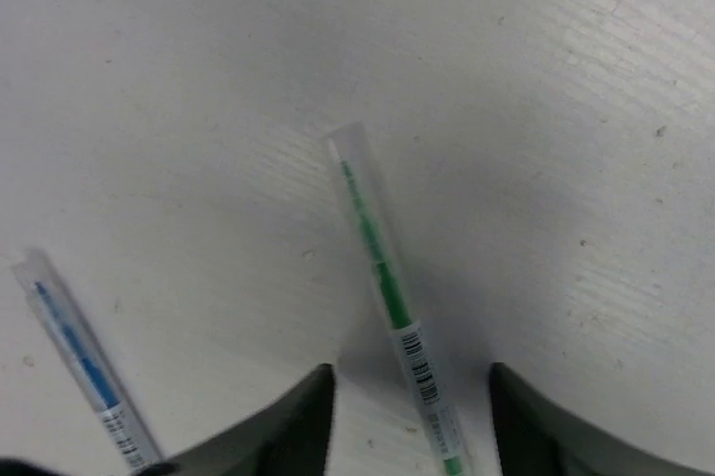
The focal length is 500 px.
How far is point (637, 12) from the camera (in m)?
0.106
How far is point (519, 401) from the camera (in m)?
0.111
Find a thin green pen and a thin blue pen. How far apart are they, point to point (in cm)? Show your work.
Thin green pen: pixel (401, 336), depth ≈ 14.9 cm
Thin blue pen: pixel (82, 365), depth ≈ 16.4 cm
Gap in the image plane ≈ 10.7 cm
Depth gap = 16.4 - 14.9 = 1.5 cm
Straight-line distance = sqrt(gap in the image plane^2 + depth gap^2) = sqrt(10.7^2 + 1.5^2) = 10.8 cm
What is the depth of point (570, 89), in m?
0.114
